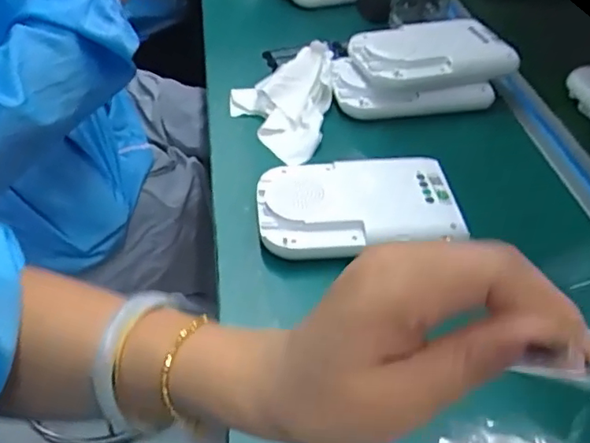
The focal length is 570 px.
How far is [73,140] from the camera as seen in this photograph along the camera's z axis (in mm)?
721

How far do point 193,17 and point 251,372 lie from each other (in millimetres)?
867

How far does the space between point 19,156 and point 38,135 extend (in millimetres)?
34

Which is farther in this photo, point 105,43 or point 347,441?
point 105,43

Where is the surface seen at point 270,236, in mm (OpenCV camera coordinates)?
(-18, 11, 414)

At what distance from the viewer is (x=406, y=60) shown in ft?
1.72

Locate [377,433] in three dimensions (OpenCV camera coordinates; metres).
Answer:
(0.030, 0.077, 0.209)

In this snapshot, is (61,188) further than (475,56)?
Yes

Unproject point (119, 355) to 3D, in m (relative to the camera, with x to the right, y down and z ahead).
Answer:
(-0.080, 0.061, 0.261)

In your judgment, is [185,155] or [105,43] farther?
[185,155]

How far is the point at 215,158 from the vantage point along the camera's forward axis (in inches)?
21.03

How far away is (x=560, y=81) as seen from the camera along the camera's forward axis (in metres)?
0.59

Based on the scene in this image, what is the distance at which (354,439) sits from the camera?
0.698 ft

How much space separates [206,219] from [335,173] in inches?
15.01

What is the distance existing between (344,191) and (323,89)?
0.472 feet

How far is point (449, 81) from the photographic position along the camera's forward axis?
1.751 feet

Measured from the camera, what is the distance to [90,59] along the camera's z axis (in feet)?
1.79

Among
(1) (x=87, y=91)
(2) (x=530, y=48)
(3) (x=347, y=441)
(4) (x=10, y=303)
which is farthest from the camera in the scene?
(2) (x=530, y=48)

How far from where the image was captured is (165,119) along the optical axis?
2.676ft

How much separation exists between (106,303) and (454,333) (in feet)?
0.61

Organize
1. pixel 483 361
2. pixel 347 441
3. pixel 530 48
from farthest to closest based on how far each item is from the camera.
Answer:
pixel 530 48, pixel 347 441, pixel 483 361

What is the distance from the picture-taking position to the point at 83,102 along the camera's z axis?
0.54 metres

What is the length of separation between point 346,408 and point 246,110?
40.2cm
